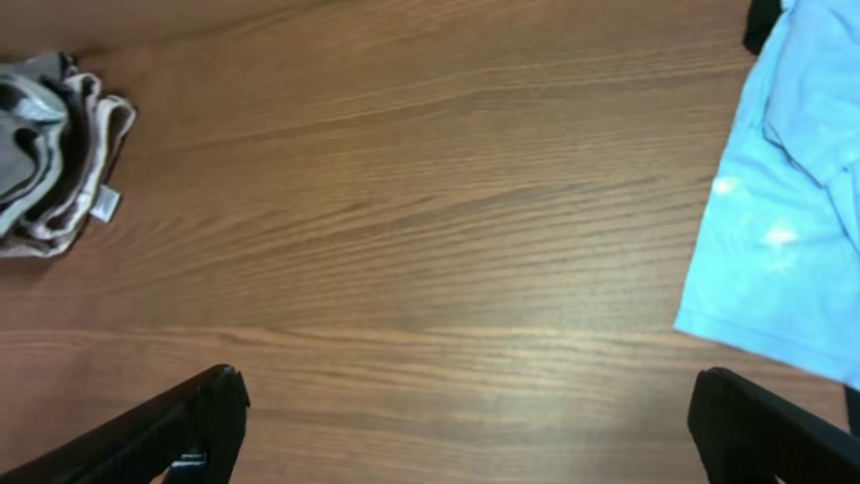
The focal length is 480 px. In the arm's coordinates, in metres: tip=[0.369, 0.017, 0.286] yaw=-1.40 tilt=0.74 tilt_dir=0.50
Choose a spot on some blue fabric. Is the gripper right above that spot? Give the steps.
Blue fabric: at (815, 291)
Going straight down, the gripper lands at: (577, 360)
Offset right in the picture ≈ 0.166 m
Offset up in the picture ≈ 0.049 m
Picture right, in the arm's axes = (cos(yaw), sin(yaw)) = (cos(-1.40), sin(-1.40)) = (0.170, -0.985)
Picture up, in the arm's axes = (-sin(yaw), cos(yaw)) = (0.985, 0.170)
Move = offset right * picture right + offset up * picture up = 0.166 * (0.170, -0.985) + 0.049 * (0.985, 0.170) = (0.076, -0.155) m
New position = tip + move = (0.369, 0.017) + (0.076, -0.155) = (0.445, -0.138) m
Distance to move = sqrt(0.076^2 + (-0.155)^2) = 0.173 m
Lined up (within 0.02 m)? 0.173 >= 0.02, so no
